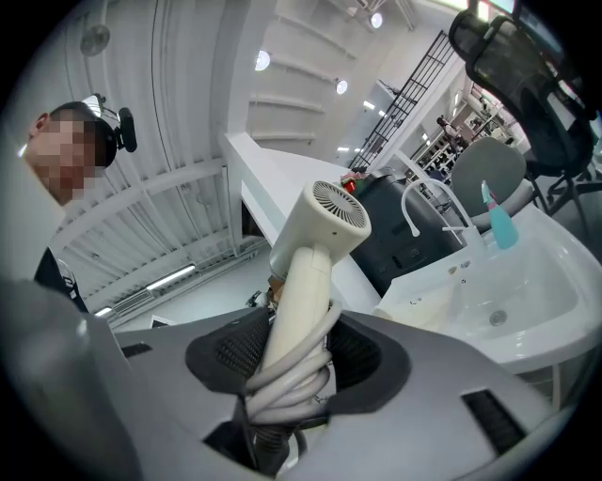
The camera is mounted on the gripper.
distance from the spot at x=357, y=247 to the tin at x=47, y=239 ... Tin not found.
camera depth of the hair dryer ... 0.10 meters.
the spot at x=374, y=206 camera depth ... 0.75 meters.
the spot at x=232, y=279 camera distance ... 3.92 meters.
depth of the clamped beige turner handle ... Not in the image.
